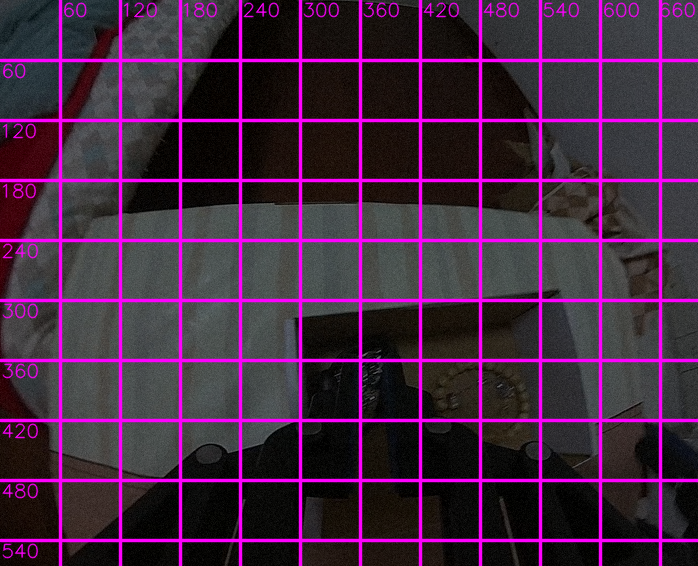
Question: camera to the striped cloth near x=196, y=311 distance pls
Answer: 22.7 centimetres

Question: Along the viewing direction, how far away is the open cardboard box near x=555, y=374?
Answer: 18.4 centimetres

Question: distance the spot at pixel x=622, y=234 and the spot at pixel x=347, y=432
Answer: 81.4 centimetres

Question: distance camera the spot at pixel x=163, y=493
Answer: 5.1 centimetres

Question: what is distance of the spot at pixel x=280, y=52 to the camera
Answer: 110.4 centimetres

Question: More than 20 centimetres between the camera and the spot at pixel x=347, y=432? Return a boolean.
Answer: false

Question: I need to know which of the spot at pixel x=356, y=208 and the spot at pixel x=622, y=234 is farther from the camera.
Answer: the spot at pixel x=622, y=234

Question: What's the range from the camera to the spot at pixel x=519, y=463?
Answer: 6.0 centimetres

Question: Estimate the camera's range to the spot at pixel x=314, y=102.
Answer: 96.3 centimetres

